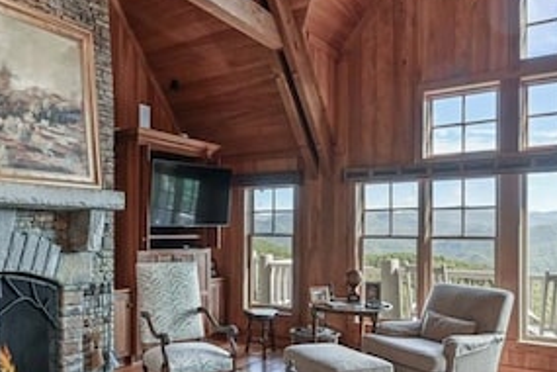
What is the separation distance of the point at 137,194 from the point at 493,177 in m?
3.45

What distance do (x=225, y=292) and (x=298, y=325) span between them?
1.00 metres

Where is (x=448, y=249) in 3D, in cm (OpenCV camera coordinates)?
(166, 67, 551)

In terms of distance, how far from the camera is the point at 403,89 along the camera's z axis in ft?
18.7

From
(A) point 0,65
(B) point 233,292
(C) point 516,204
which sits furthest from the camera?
(B) point 233,292

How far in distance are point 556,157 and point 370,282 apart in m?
1.95

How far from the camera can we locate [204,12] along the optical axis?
5331 mm

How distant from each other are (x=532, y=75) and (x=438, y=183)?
123cm

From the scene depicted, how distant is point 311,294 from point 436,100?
7.67ft

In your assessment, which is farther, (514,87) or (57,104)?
(514,87)

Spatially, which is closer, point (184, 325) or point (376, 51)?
point (184, 325)

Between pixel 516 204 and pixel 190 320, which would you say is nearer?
pixel 190 320

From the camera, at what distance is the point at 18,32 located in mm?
3693

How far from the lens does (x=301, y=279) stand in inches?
239

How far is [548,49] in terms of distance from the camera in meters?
5.23

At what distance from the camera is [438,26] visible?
5.60 meters

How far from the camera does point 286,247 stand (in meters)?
6.34

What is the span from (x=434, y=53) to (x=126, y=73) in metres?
3.22

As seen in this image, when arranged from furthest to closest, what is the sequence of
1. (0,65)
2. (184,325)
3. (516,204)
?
(516,204) → (184,325) → (0,65)

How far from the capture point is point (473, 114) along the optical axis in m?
5.48

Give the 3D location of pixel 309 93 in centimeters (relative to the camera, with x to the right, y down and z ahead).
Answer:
(27, -92, 554)

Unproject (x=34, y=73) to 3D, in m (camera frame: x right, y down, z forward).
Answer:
(-1.84, -0.83, 3.77)

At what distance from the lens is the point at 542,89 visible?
5.26 m
